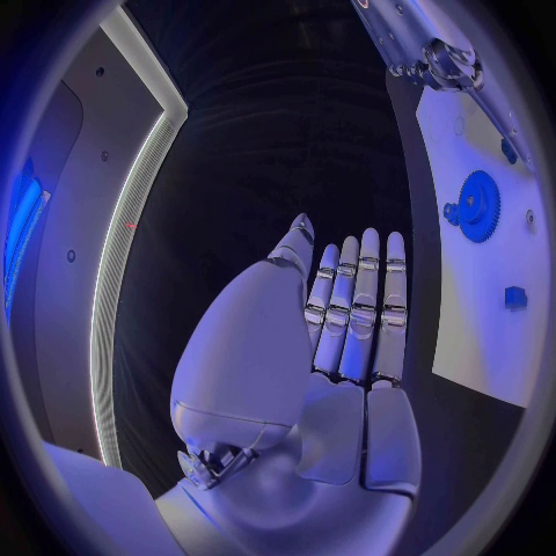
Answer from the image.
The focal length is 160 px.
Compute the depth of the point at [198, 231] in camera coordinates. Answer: 702 millimeters
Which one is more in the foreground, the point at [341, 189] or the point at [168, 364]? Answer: the point at [341, 189]
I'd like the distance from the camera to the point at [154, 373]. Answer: 693 millimeters
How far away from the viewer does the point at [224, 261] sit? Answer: 644 millimeters
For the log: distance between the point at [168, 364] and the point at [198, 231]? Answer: 589 millimeters
